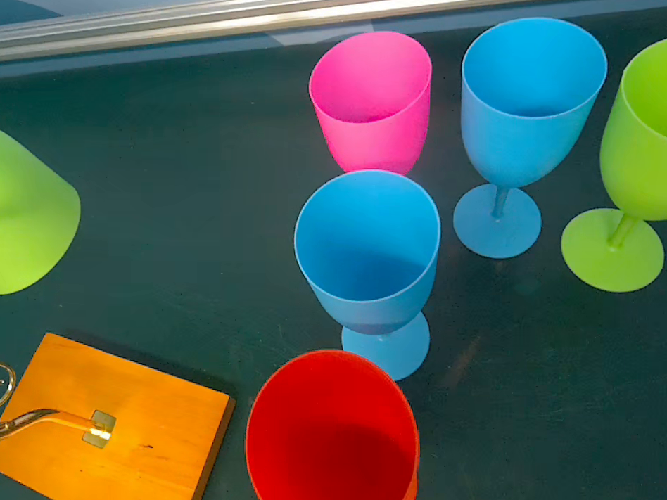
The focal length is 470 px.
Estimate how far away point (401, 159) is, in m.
0.35
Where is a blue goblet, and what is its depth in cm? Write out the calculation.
Position in the image: (534, 67)
Opposite edges: (461, 240), (555, 19)
Span in the image = sqrt((555 - 461)^2 + (240 - 19)^2) = 240 px
Physical span: about 18.0 cm
Depth = focal length * physical span / span in the image = 470 * 18.0 / 240 = 35.2 cm
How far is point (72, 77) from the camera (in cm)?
69.1
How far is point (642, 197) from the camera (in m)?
0.30
